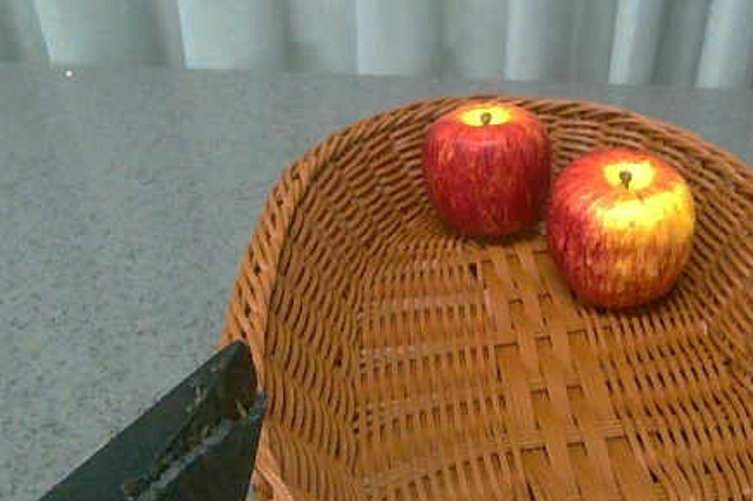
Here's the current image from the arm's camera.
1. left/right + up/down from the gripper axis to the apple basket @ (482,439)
0.4 centimeters to the left; 13.9 centimeters down
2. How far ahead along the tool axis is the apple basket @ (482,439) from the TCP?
about 10.4 centimeters
